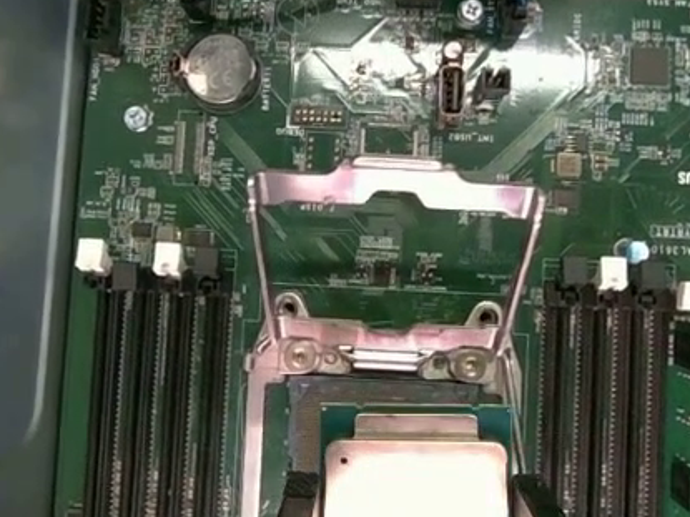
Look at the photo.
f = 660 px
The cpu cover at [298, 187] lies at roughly 5 in from the camera.
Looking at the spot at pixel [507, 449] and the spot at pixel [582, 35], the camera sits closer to the spot at pixel [507, 449].
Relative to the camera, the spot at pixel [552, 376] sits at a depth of 7 in.
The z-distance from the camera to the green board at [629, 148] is 7 in.
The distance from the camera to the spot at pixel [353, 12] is 7 in.
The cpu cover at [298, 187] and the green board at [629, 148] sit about 4 in from each other.
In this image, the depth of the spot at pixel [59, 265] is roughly 7 in.
